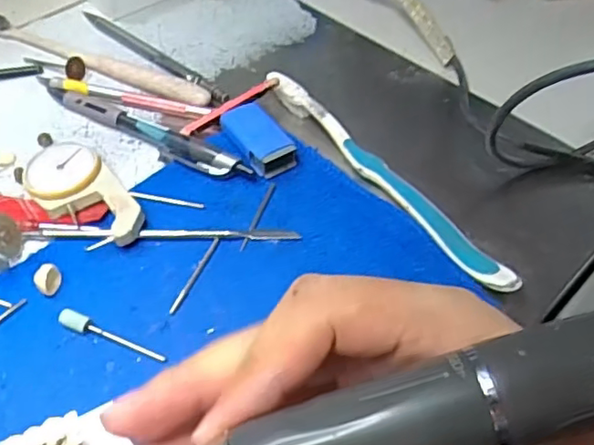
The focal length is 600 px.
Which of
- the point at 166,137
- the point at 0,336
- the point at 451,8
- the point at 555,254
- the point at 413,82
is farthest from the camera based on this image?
the point at 451,8

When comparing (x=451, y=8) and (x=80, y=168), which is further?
(x=451, y=8)

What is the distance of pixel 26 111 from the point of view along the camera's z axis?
346mm

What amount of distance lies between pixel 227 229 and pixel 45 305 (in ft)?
0.29

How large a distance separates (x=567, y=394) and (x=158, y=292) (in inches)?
7.15

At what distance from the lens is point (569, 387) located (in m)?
0.14

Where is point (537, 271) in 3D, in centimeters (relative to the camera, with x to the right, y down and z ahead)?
(11.2, 2.3, 27.8)

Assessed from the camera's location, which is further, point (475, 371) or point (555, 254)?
point (555, 254)

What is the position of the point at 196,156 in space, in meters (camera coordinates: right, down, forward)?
(-0.052, -0.034, 0.312)

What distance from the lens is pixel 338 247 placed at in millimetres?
284

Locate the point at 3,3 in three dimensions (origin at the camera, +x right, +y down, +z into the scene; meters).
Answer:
(-0.207, -0.154, 0.421)

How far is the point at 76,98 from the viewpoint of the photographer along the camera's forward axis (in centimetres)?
34.1

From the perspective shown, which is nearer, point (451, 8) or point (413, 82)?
point (413, 82)

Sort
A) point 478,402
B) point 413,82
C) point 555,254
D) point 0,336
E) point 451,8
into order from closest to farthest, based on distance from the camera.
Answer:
point 478,402, point 0,336, point 555,254, point 413,82, point 451,8

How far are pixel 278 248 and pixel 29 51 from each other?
0.23m

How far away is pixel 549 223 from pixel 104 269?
21.7 cm

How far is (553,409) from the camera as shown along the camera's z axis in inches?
5.34

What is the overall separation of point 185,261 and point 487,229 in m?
0.15

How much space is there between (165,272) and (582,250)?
0.20 m

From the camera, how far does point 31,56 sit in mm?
379

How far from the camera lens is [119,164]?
12.65 inches

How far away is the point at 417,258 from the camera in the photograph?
27.8 cm

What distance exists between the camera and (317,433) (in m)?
0.14
